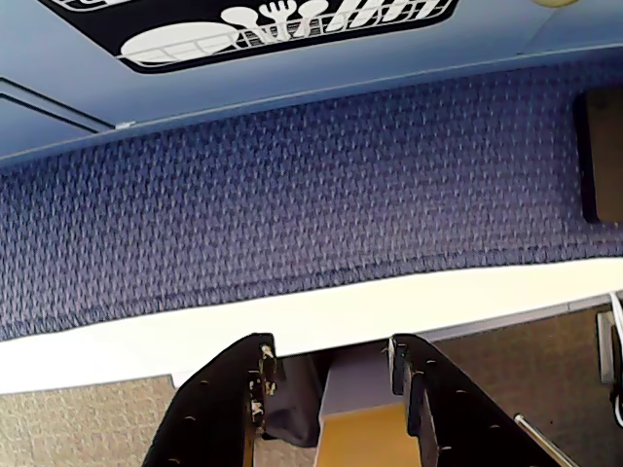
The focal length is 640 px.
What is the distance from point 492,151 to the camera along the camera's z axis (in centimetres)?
33.8

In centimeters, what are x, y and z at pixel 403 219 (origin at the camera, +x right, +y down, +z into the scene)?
(3.7, -0.6, 34.4)

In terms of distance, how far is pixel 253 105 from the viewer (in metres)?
0.337

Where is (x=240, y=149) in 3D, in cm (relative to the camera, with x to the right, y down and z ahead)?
(-5.0, -4.4, 34.4)

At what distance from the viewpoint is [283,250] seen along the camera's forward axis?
348 millimetres

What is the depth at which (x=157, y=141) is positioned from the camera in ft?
1.134

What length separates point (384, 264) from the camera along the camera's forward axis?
0.346 m

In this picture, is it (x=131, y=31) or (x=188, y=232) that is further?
(x=188, y=232)

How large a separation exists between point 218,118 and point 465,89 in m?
0.134

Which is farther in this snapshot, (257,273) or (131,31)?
(257,273)

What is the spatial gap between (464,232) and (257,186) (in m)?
0.114

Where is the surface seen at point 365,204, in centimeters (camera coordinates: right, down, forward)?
(1.7, -1.4, 34.4)

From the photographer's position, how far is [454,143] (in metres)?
0.339

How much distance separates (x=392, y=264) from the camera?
1.134 ft

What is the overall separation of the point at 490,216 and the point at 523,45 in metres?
0.091

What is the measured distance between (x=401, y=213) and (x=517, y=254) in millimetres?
67

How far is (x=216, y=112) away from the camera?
33.8 centimetres

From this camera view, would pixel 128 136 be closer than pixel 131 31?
No

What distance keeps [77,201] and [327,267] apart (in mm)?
145

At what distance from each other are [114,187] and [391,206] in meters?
0.153

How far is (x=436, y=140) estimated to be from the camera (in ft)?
1.112
